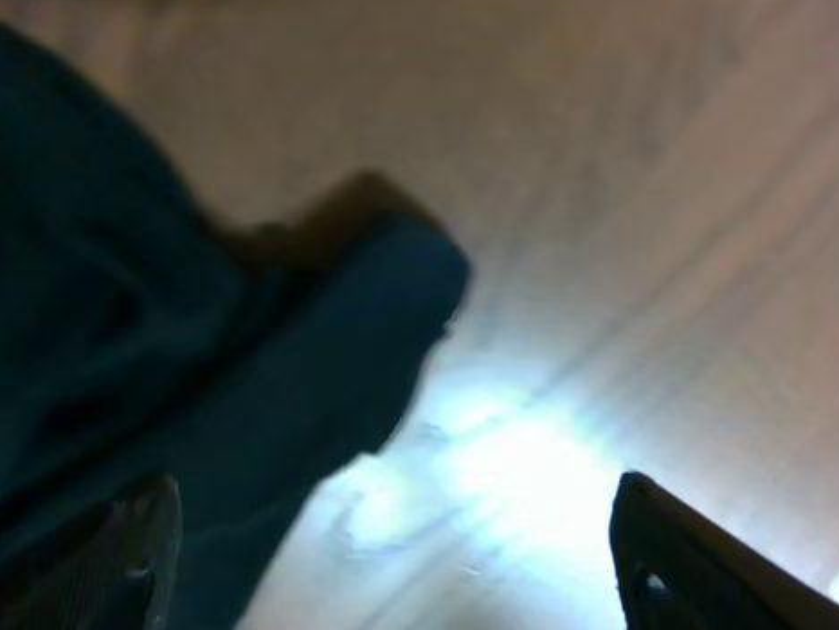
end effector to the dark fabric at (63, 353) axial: 113 mm.
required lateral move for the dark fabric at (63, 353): Left.
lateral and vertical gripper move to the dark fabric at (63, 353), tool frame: Left 122 mm, down 34 mm.
